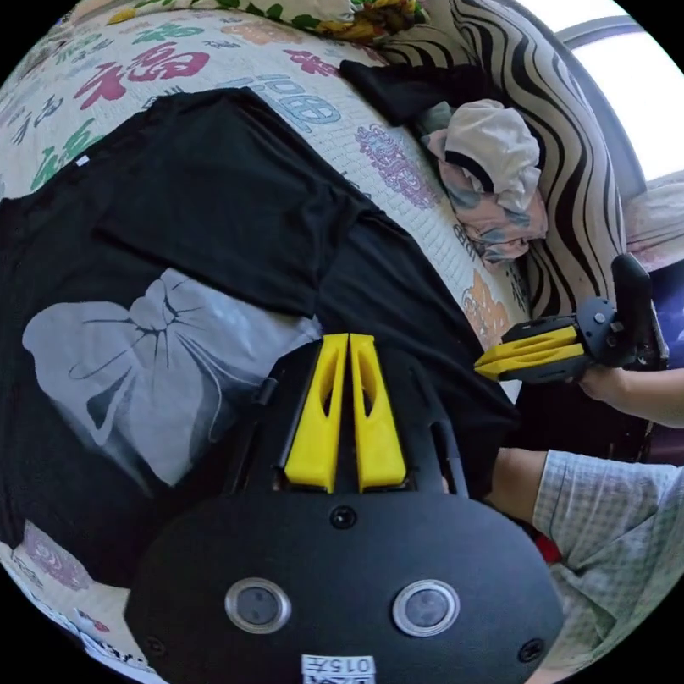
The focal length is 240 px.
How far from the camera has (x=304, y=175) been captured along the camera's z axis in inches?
7.51

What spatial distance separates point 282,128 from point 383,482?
0.968 ft

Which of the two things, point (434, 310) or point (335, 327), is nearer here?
point (335, 327)

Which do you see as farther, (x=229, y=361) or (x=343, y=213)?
(x=343, y=213)

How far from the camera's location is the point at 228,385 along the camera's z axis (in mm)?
150

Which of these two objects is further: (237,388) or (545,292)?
(545,292)

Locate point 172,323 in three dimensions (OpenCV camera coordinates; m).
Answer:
(-0.116, -0.011, 0.139)

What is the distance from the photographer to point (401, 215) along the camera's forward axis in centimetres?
26.0

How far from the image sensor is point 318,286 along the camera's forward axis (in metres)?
0.182

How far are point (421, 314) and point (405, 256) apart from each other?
2.49 inches

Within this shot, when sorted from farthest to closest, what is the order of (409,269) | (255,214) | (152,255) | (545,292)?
(545,292), (409,269), (255,214), (152,255)

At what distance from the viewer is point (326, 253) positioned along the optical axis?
0.626 feet

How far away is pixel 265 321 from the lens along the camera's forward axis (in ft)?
0.542

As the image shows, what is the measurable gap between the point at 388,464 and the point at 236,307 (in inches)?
5.51

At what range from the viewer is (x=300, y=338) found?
178 mm

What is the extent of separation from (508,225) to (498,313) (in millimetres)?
159

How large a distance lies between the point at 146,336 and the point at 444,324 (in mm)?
273

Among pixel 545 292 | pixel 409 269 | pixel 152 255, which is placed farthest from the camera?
pixel 545 292

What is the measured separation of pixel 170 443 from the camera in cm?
13.0

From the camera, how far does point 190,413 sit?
0.458ft

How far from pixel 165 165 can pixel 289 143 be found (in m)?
0.124

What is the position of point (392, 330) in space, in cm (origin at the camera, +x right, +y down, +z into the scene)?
(4.5, -1.0, 21.2)

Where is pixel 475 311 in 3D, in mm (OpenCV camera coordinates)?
(191, -43, 308)
